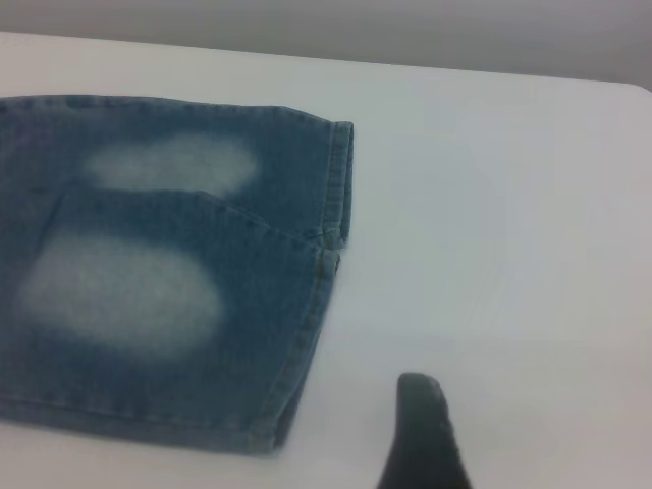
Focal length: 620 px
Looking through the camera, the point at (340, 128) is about 0.670 m away.
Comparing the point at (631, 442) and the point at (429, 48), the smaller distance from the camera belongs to the point at (631, 442).
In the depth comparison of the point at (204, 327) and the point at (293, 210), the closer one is the point at (204, 327).
